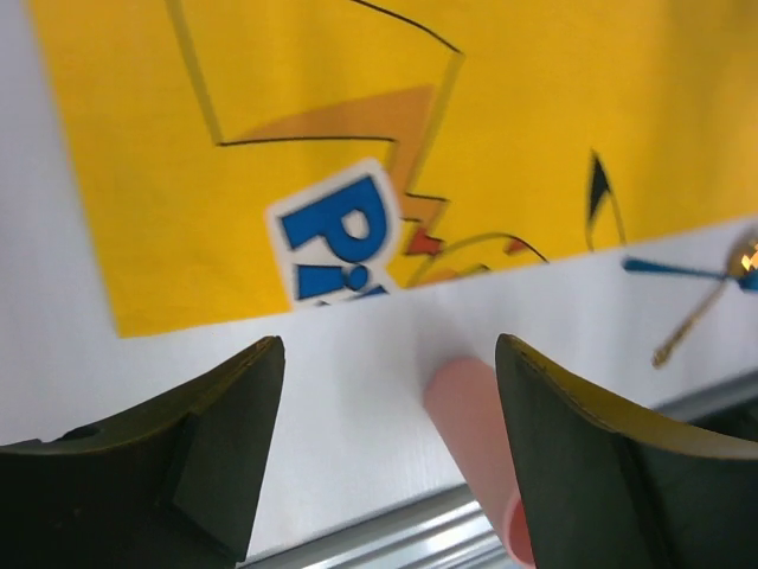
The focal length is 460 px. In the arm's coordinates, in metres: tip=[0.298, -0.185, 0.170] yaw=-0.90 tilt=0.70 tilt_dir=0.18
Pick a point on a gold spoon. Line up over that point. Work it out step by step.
Gold spoon: pixel (738, 266)
Going straight down, the gripper lands at: (300, 257)
Gap right in the picture ≈ 0.417 m
Gap up in the picture ≈ -0.044 m
Picture right, in the arm's axes = (cos(yaw), sin(yaw)) = (cos(-0.90), sin(-0.90)) = (0.622, -0.783)
Picture up, in the arm's axes = (-sin(yaw), cos(yaw)) = (0.783, 0.622)
Move = gap right × picture right + gap up × picture up = 0.417 × (0.622, -0.783) + (-0.044) × (0.783, 0.622) = (0.225, -0.354) m
Target = tip + move = (0.298, -0.185) + (0.225, -0.354) = (0.523, -0.539) m
Length of the move = √(0.225² + (-0.354)²) = 0.419 m
Lined up to begin with (within 0.02 m)? 0.419 ≥ 0.02, so no
